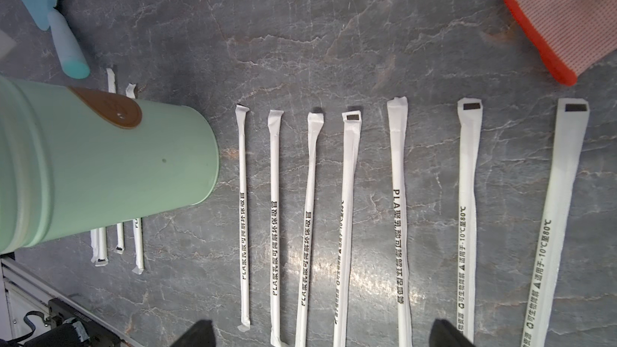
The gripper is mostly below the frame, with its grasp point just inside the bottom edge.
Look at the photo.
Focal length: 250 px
(1) which way to nudge the arm for the mint-green cup @ [58, 173], left or right
Solution: Left.
(2) My hand camera: how far up or down to the mint-green cup @ [58, 173] from my aim?
Solution: Up by 2.9 cm.
(3) if the hand moves 3 cm straight ahead, does it still fall short of the mint-green cup @ [58, 173]
(yes/no)
Solution: Yes.
